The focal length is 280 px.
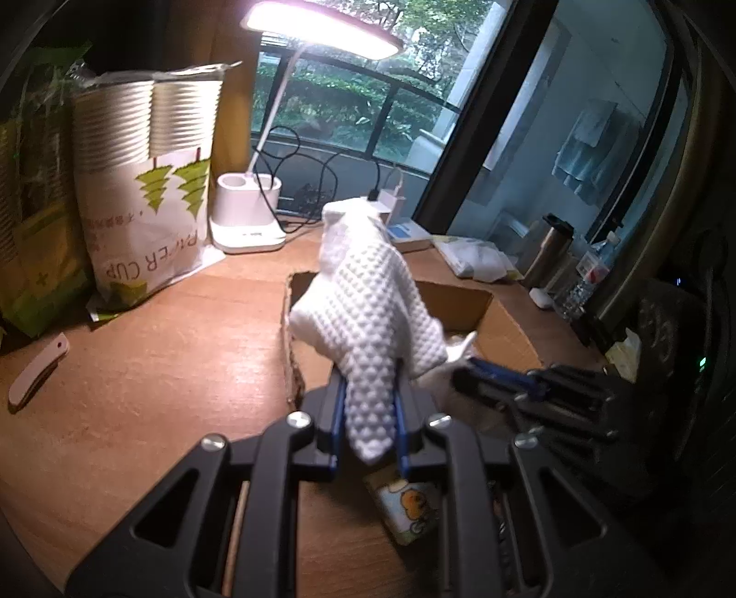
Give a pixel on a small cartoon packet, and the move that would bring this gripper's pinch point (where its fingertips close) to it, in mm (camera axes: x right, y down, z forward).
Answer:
[409, 502], offset (32, 113, 32)

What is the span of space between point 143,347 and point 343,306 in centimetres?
21.3

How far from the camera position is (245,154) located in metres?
0.330

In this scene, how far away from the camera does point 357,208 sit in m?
0.145

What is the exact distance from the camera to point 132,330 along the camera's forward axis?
0.645 feet

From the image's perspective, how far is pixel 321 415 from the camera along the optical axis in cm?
8.1

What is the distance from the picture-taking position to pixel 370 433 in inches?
3.33

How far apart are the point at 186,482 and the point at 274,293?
0.269 metres

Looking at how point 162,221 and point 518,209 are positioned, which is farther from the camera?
point 518,209

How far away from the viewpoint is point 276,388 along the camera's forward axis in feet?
0.736

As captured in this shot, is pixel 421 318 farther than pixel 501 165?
No

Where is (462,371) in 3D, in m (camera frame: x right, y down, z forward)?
(0.061, 0.047, 0.166)

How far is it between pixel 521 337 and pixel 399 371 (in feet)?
0.855

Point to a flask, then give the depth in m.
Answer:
(550,248), 0.498 m

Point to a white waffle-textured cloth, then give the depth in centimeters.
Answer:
[368, 312], 10.2 centimeters

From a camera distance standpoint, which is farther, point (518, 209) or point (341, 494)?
point (518, 209)

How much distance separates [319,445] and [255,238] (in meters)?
0.327

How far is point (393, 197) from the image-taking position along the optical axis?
17.67 inches

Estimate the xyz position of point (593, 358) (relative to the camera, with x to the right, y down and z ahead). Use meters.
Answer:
(0.489, 0.132, 0.447)

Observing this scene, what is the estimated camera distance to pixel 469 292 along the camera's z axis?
0.327 metres
